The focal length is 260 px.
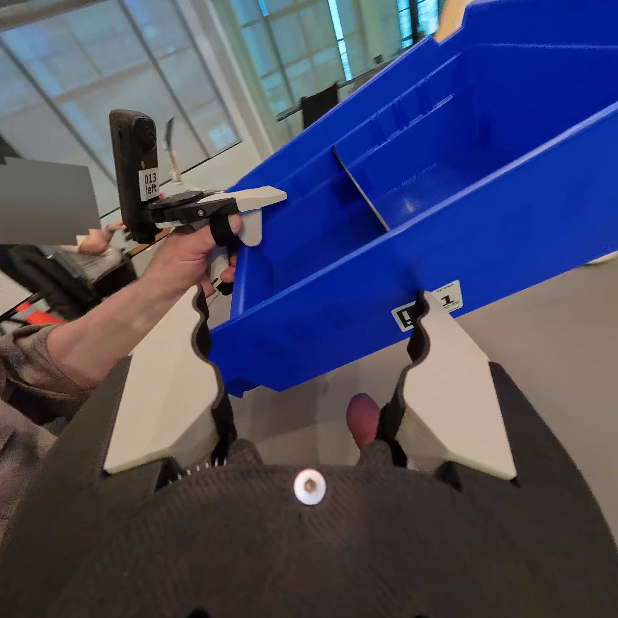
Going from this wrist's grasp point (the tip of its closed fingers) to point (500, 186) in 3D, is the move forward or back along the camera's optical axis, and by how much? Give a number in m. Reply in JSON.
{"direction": "back", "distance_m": 0.055}

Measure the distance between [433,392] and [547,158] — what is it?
0.095 meters

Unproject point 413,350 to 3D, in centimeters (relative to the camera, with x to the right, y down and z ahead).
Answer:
(4.1, 1.6, 10.3)

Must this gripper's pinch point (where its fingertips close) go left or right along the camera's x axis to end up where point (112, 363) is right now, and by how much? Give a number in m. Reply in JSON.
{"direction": "left", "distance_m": 0.239}

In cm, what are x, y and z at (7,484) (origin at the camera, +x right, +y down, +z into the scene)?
(-26.8, 15.6, 23.0)

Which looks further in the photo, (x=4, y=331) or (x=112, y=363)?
(x=4, y=331)

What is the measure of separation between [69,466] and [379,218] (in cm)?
17.9

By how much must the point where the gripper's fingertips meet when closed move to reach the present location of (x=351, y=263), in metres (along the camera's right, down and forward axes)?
(0.019, -0.006, -0.036)

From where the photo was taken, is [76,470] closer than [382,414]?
Yes

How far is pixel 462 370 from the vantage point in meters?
0.080

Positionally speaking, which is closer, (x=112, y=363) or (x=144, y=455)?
(x=144, y=455)

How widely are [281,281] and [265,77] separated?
6.147m

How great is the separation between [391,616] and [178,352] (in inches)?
3.10

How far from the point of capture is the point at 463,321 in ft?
1.040

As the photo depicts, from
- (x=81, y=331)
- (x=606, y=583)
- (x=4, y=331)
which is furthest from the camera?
(x=4, y=331)

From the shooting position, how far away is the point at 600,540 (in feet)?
0.153

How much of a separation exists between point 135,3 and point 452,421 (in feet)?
19.550

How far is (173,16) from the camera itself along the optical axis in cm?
379.4

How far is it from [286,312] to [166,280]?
0.214 m

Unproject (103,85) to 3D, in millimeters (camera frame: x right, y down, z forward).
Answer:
(-2880, -3128, 3628)

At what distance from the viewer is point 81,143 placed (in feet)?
12.118

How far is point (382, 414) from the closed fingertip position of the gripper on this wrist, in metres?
0.155

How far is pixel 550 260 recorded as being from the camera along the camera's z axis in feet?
0.450

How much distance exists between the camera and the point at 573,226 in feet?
0.397

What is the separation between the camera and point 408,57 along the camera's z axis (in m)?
0.225

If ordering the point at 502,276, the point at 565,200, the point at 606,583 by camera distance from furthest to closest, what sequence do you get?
the point at 502,276, the point at 565,200, the point at 606,583

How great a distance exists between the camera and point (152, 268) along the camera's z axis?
0.950 feet
